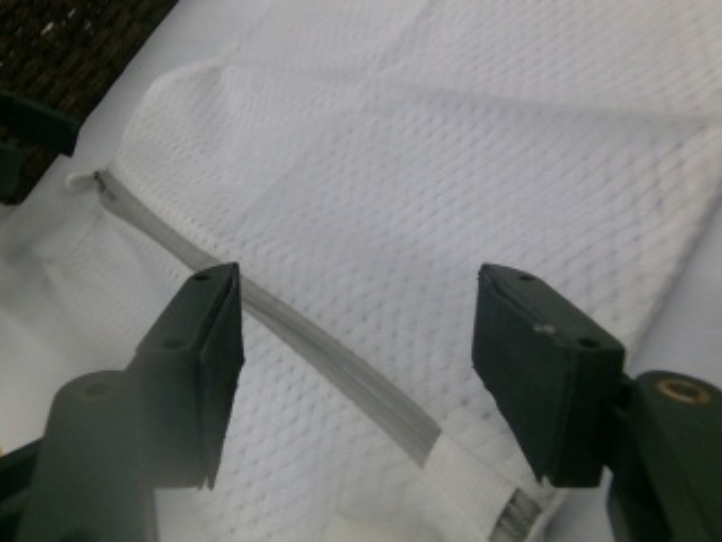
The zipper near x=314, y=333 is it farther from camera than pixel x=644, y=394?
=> yes
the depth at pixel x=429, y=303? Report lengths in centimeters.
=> 16.7 cm
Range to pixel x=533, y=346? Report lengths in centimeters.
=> 8.0 cm
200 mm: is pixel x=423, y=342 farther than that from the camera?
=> no
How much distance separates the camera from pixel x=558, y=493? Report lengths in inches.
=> 4.9 in
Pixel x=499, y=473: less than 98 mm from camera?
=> no
